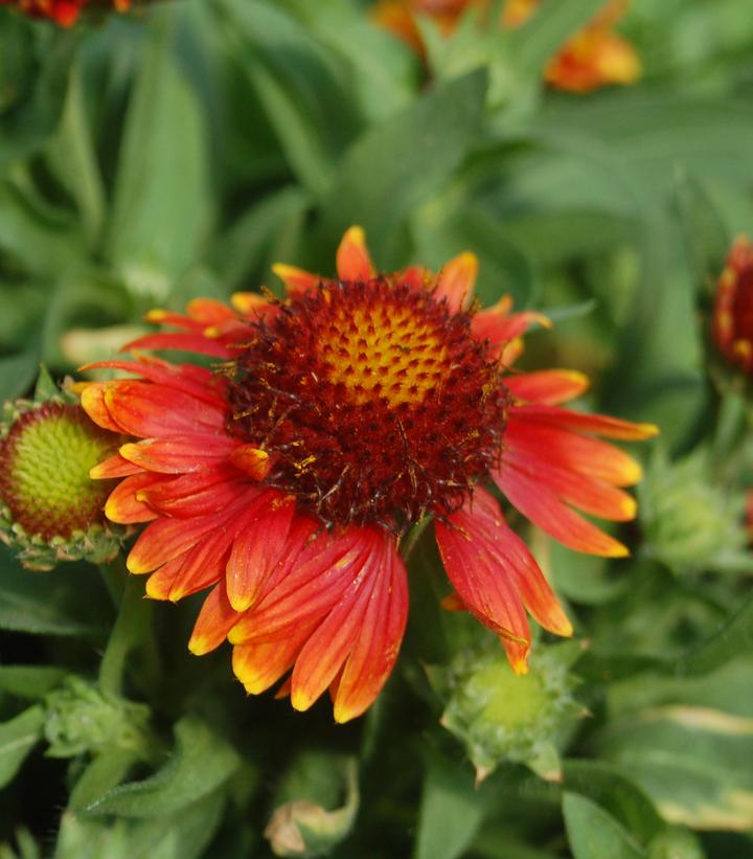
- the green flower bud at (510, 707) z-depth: 19 centimetres
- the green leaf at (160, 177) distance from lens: 27 centimetres
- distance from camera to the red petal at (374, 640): 17 centimetres
